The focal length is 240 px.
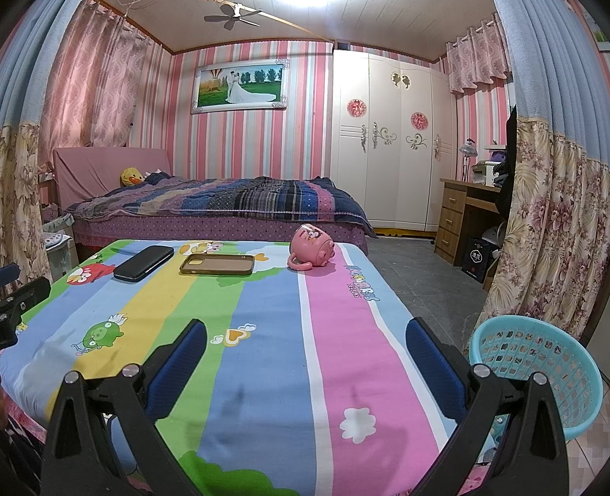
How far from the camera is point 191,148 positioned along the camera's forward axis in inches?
116.28

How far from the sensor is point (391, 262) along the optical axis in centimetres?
192.3

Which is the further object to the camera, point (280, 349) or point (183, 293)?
point (183, 293)

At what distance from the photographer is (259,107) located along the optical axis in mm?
2816

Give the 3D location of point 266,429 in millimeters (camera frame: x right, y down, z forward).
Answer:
(-33, 156, 166)

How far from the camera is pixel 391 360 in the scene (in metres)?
0.25

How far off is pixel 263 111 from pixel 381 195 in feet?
6.12

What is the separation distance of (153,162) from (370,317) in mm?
3287

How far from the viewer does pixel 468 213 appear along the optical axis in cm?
173.5

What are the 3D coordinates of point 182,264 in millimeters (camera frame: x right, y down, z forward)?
(-255, 33, 465)

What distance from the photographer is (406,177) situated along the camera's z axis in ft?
8.30

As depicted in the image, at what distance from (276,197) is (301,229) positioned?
2.740ft

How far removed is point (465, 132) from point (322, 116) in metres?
1.85

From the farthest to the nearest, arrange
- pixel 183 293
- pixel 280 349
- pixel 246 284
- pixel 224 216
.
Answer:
1. pixel 224 216
2. pixel 246 284
3. pixel 183 293
4. pixel 280 349

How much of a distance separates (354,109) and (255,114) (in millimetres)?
1337

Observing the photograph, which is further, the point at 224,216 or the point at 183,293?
the point at 224,216

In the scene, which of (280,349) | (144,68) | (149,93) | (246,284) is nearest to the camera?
(280,349)

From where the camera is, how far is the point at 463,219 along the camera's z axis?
1.76m

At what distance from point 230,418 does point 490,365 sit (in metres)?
0.41

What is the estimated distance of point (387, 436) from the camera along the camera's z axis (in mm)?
157

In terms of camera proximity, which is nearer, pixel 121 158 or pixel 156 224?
pixel 156 224

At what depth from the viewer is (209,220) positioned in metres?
1.23

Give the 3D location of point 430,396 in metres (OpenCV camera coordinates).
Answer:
(0.128, 0.151, 0.192)
